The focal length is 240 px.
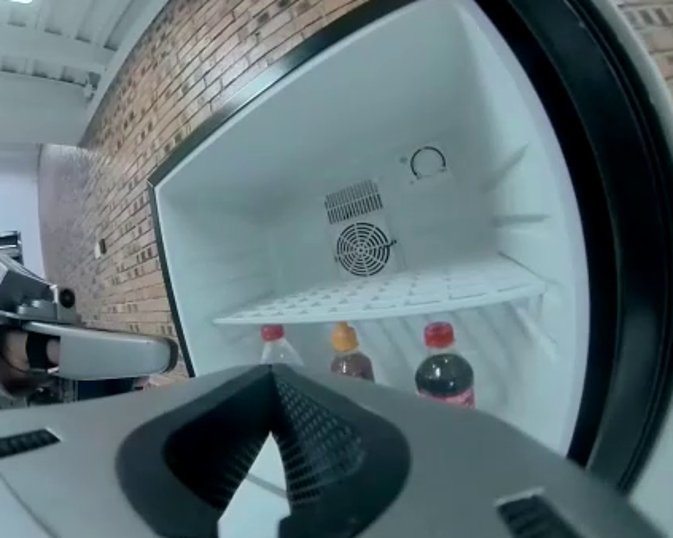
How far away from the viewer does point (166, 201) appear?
0.26 metres

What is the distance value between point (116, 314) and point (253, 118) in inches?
63.93

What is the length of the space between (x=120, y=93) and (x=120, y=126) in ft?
0.77

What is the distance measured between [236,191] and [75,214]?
7.185ft

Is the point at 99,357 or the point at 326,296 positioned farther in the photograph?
the point at 326,296

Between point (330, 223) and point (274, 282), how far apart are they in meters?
0.15

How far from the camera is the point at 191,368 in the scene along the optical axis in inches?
10.85

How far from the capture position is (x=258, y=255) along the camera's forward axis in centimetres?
40.1

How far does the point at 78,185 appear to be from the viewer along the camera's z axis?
44.17 inches

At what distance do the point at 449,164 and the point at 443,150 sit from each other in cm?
2.1

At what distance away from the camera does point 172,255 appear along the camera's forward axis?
0.26 metres

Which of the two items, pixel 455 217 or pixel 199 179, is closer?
pixel 199 179

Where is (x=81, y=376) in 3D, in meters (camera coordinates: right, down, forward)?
(-0.146, 0.073, 0.088)

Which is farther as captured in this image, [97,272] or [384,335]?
[97,272]

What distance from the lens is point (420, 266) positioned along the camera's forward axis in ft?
1.12

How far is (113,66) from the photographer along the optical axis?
738 millimetres

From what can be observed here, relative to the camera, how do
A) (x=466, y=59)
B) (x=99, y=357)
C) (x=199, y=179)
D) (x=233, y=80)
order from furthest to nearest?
1. (x=233, y=80)
2. (x=199, y=179)
3. (x=466, y=59)
4. (x=99, y=357)

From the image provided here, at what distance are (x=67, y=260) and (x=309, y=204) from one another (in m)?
2.89

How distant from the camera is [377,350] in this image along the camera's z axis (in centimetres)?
39.5

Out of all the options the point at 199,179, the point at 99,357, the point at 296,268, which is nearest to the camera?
the point at 99,357

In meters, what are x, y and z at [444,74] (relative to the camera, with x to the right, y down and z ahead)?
(0.106, -0.164, 0.173)

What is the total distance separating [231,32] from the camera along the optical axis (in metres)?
0.50

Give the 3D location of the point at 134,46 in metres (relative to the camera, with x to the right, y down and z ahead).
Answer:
(-1.034, -1.233, 0.671)
